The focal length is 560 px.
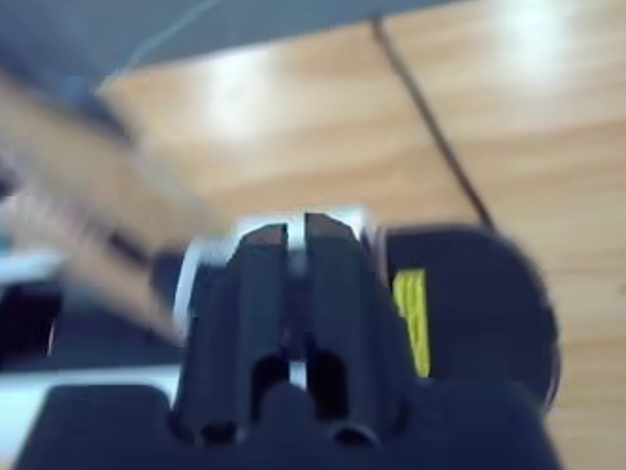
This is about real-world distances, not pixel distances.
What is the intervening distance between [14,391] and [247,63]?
0.432 meters

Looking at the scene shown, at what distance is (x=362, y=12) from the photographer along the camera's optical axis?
1.594m

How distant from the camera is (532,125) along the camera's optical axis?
465 millimetres

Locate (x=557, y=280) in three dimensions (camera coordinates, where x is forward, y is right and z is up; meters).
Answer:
(0.406, 0.173, -0.033)

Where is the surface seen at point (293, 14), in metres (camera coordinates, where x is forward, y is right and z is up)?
(1.662, -0.059, 0.645)

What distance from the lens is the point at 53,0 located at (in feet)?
6.580

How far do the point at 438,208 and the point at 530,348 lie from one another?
0.772 feet

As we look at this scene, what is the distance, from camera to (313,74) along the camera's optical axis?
55.0 centimetres

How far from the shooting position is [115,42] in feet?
5.959

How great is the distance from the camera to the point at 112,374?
0.216 meters

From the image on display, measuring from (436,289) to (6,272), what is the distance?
0.197 m

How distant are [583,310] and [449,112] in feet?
0.648

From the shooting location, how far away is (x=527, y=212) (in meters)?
0.435

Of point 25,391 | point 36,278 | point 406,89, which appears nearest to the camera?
point 25,391

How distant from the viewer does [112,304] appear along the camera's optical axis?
22.6 centimetres

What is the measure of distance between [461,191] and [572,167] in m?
0.083

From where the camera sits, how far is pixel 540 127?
1.521 ft

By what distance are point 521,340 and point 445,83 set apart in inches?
12.92

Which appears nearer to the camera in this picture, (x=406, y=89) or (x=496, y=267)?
(x=496, y=267)

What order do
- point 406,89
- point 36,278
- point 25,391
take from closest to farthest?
point 25,391
point 36,278
point 406,89

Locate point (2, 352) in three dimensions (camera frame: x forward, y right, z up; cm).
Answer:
(23.6, -13.5, -5.1)

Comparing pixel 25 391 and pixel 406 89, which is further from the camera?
pixel 406 89
